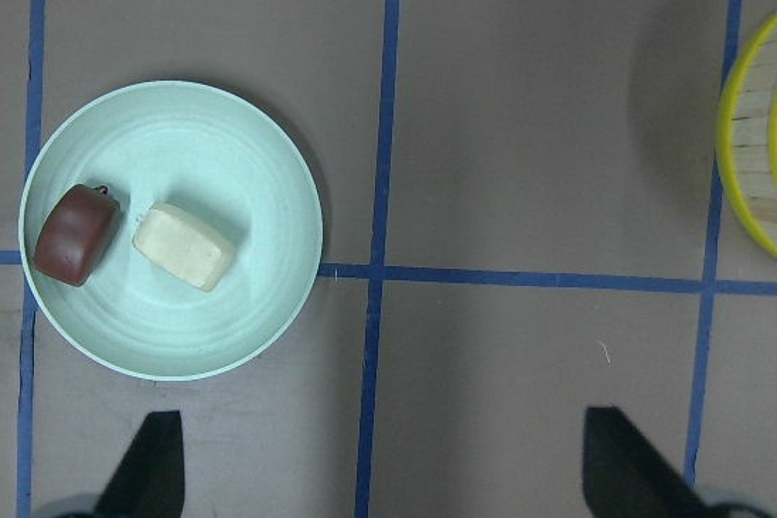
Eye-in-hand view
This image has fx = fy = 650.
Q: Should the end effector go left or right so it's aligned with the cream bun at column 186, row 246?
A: Left, as far as I can tell.
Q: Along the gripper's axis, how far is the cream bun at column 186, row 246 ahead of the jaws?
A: Still 10.1 inches.
